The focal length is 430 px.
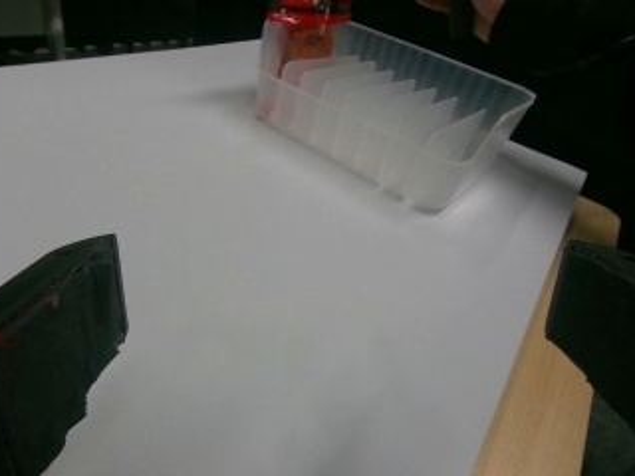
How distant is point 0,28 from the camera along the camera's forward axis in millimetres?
1425

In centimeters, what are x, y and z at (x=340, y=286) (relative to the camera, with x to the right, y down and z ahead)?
(1.4, 3.0, 26.9)

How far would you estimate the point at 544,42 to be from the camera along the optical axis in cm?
39.7

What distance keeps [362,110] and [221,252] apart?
174 millimetres

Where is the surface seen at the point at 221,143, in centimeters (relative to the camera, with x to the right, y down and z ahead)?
(-8.5, -8.3, 37.6)

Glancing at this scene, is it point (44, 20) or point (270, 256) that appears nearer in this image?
point (270, 256)

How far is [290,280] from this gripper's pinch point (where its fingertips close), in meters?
0.150

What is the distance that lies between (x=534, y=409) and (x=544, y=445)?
0.022 m

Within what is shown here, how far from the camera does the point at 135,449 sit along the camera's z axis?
0.539ft

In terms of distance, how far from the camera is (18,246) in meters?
0.229

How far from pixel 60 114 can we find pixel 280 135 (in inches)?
7.57

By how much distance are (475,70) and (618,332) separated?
394mm

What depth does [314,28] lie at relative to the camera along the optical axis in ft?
1.385

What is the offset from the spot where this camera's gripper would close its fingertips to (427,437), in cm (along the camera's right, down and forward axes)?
(4.7, 8.5, 8.7)

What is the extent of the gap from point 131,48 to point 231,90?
2.259m

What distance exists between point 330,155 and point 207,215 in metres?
0.147

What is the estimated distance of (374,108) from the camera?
1.154ft

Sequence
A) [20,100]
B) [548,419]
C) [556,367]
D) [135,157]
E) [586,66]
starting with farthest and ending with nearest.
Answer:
[586,66] > [20,100] > [135,157] > [556,367] > [548,419]

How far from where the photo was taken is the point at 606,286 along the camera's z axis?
0.079 meters

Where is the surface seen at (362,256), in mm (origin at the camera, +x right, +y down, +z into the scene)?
(30, 13, 297)

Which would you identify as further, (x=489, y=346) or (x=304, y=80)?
(x=304, y=80)

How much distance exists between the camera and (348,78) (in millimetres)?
428

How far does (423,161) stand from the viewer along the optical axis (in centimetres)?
34.0

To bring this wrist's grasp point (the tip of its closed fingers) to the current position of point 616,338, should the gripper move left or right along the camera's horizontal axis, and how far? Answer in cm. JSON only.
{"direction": "right", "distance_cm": 4.8}

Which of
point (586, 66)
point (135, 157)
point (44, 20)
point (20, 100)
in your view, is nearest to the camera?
point (135, 157)

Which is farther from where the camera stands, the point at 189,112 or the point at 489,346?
the point at 189,112

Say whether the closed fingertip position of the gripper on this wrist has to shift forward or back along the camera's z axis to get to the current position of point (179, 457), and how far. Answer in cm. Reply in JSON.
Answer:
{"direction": "forward", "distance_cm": 5.2}
